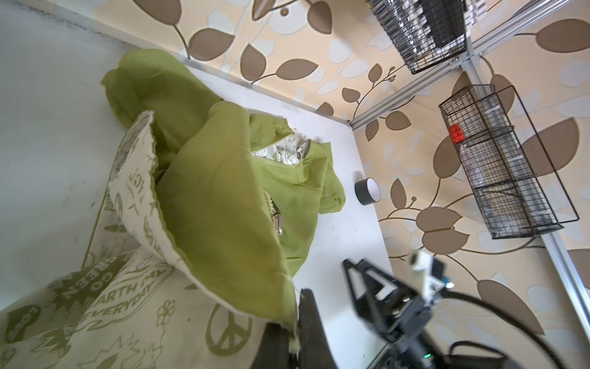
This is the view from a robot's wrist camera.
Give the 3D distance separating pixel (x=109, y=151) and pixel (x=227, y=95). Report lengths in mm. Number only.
261

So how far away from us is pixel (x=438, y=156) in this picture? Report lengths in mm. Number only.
710

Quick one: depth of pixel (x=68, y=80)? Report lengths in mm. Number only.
295

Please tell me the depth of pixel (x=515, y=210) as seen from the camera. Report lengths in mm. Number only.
507

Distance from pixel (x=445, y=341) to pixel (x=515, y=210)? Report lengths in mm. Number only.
473

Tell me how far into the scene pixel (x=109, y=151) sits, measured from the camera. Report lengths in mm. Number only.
301

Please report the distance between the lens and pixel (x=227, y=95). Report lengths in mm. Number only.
480

